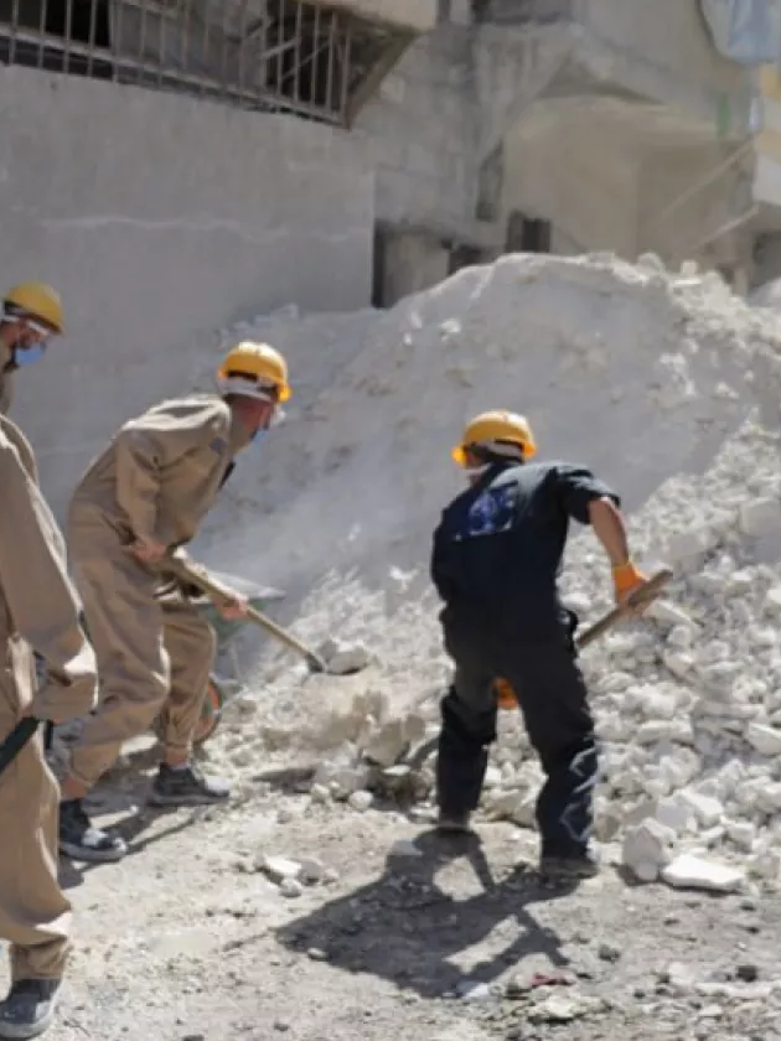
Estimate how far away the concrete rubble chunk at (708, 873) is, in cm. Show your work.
Edges: (661, 870), (747, 881)
True size ≈ 25.7 cm
Size in pixels = √((747 − 661)² + (881 − 870)²) = 87 px
Focal length ≈ 1740 px
Depth = focal length × true size / size in pixels = 1740 × 25.7 / 87 = 514.0 cm
